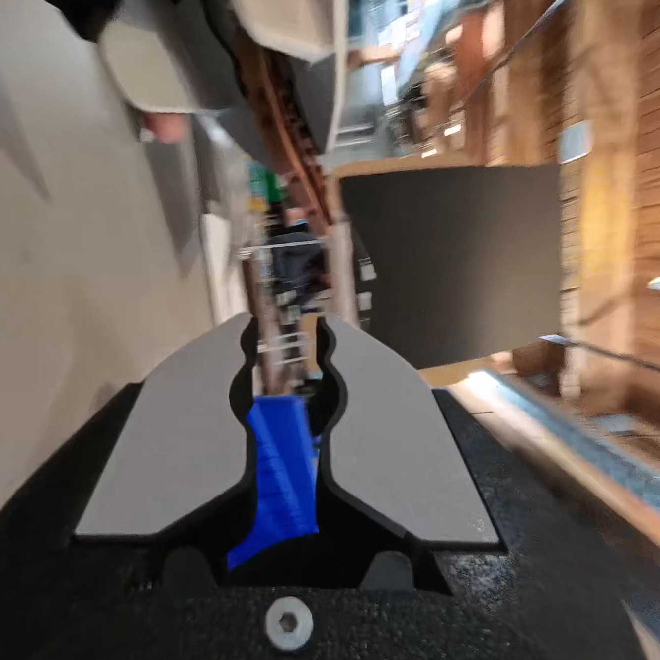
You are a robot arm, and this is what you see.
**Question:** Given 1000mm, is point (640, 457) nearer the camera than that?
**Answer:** No

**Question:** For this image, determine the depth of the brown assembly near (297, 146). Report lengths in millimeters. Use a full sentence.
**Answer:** From where the picture was taken, the brown assembly near (297, 146) is about 151mm away.

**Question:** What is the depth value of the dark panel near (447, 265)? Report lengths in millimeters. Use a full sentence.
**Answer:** The dark panel near (447, 265) is at a depth of 623mm.

